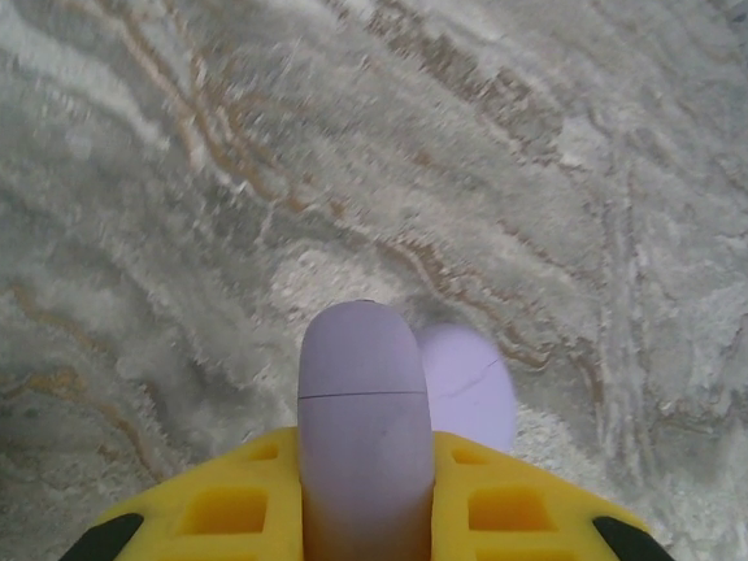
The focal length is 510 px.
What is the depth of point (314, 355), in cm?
7.1
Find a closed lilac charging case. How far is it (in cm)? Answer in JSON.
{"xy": [365, 427], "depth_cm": 6.4}
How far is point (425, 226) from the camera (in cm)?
19.2
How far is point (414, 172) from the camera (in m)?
0.195
